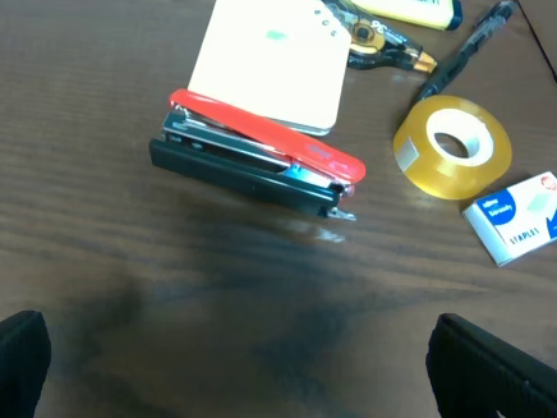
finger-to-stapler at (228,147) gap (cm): 11.5
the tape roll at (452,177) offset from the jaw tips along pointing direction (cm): 11.6
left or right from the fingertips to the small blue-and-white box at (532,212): right
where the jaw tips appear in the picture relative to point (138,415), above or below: above
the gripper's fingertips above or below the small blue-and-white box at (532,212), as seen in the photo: below
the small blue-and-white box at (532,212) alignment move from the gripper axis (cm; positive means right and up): [14.3, -2.6]
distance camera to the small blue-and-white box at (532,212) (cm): 19.9
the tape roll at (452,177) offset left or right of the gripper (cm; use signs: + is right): 10.8
